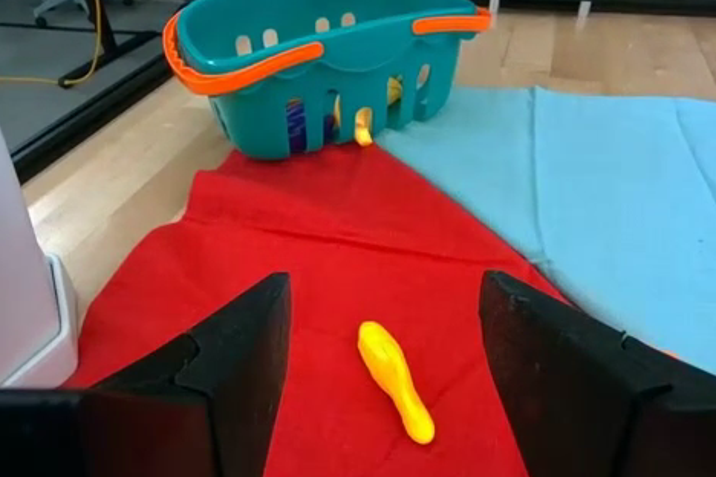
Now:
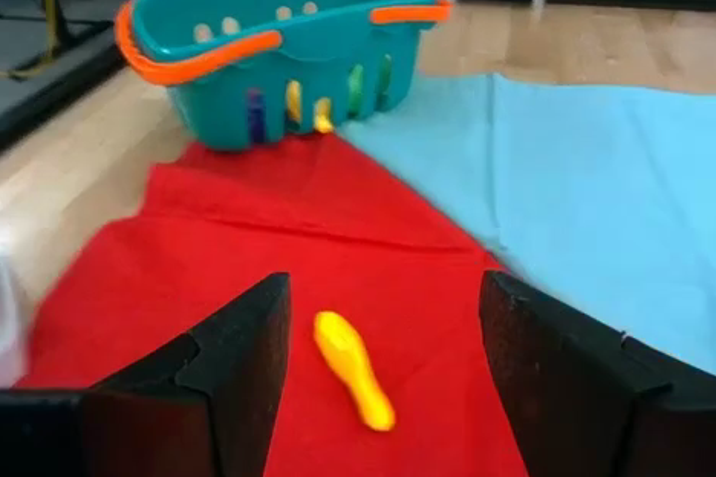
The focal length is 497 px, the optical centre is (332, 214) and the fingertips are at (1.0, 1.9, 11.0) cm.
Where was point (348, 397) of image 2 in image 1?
[393, 409]
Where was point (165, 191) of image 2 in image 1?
[207, 199]
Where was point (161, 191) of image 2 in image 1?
[203, 199]
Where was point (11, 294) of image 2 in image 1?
[65, 296]
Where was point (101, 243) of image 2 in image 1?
[146, 249]
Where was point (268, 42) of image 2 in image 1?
[310, 53]
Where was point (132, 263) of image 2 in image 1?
[175, 269]
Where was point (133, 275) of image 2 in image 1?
[176, 281]
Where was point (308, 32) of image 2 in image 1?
[349, 43]
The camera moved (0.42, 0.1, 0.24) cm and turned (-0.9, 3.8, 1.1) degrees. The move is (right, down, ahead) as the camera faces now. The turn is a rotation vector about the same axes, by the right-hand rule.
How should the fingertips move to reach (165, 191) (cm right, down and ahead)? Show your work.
Same point in image 1: (207, 199)
Lens distortion: small
With the camera's turn undone = (207, 199) rotated by (0.9, -3.8, -1.1) degrees = (171, 194)
Disparity in x = 171 - 165 = 6 px, too small to triangulate
Depth ≈ 32.5 cm
Right of the camera = (x - centre x) * depth / focal length = (165 - 332) * 32.5 / 497 = -10.9 cm
Down from the camera = (y - centre y) * depth / focal length = (191 - 214) * 32.5 / 497 = -1.5 cm
From the fingertips = (right, down, depth) - fingertips = (-10.9, -1.5, 32.5) - (1.0, 1.9, 11.0) = (-11.9, -3.4, 21.5) cm
If I closed now, would that point be between the fingertips? no
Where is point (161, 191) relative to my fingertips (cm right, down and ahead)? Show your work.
Same point in image 1: (203, 199)
Lens distortion: small
With the camera's turn undone = (203, 199) rotated by (0.9, -3.8, -1.1) degrees = (167, 194)
Disparity in x = 167 - 161 = 6 px, too small to triangulate
Depth ≈ 32.5 cm
Right of the camera = (x - centre x) * depth / focal length = (161 - 332) * 32.5 / 497 = -11.2 cm
Down from the camera = (y - centre y) * depth / focal length = (191 - 214) * 32.5 / 497 = -1.5 cm
From the fingertips = (right, down, depth) - fingertips = (-11.2, -1.5, 32.5) - (1.0, 1.9, 11.0) = (-12.2, -3.4, 21.5) cm
If I closed now, would that point be between the fingertips? no
